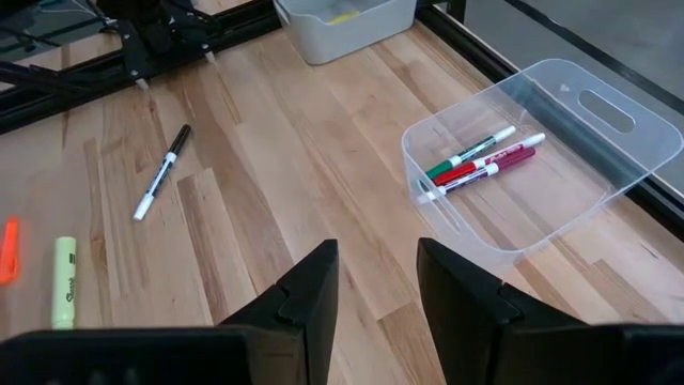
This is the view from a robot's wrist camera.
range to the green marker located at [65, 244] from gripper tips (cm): 40.0
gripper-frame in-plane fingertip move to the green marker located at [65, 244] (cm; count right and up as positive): [-31.0, -12.2]
